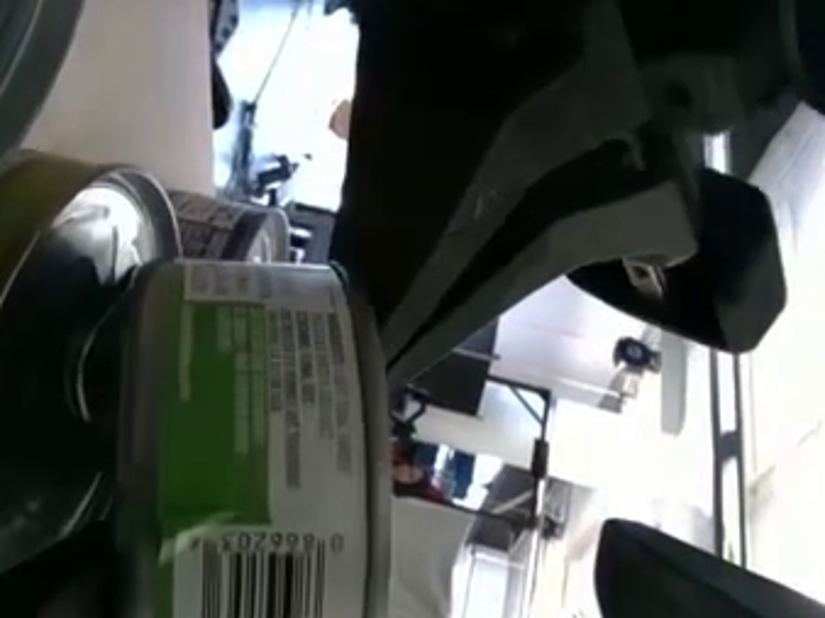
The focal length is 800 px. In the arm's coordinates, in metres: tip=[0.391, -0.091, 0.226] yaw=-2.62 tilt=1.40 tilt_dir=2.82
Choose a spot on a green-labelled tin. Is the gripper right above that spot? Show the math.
Green-labelled tin: pixel (250, 521)
Spot straight below the gripper: (28, 474)
Gap right in the picture ≈ -0.003 m
Gap up in the picture ≈ 0.019 m (measured parallel to the ground, though from here the point appears below the landing spot)
Picture right, in the arm's axes = (cos(yaw), sin(yaw)) = (cos(-2.62), sin(-2.62)) = (-0.867, -0.498)
Picture up, in the arm's axes = (-sin(yaw), cos(yaw)) = (0.498, -0.867)
Move = gap right × picture right + gap up × picture up = -0.003 × (-0.867, -0.498) + 0.019 × (0.498, -0.867) = (0.012, -0.015) m
New position = tip + move = (0.391, -0.091) + (0.012, -0.015) = (0.403, -0.106) m
Length of the move = √(0.012² + (-0.015)²) = 0.019 m
Lined up (within 0.02 m)? 0.019 < 0.02, so yes
